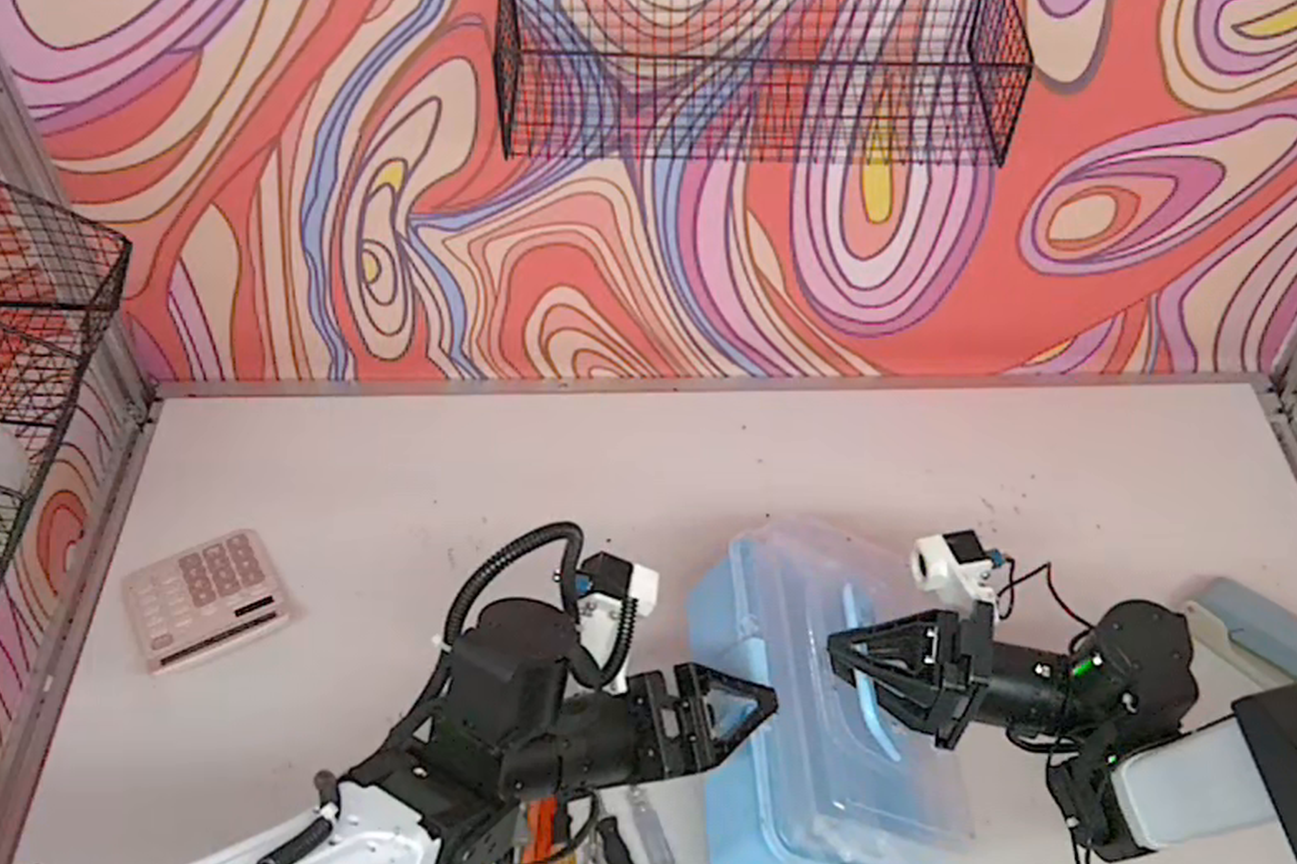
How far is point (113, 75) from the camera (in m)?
1.011
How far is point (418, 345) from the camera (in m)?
1.244
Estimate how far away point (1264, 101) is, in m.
1.047
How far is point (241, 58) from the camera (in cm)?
101.2
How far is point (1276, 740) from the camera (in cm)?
56.2
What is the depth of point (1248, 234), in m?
1.157
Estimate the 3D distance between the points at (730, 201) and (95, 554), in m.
0.689
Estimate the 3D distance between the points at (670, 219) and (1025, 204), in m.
0.333
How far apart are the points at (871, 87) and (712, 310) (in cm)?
27.4
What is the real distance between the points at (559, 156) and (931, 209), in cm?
34.9
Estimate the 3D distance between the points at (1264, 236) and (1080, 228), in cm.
17.8
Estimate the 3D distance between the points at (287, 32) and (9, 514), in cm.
47.4
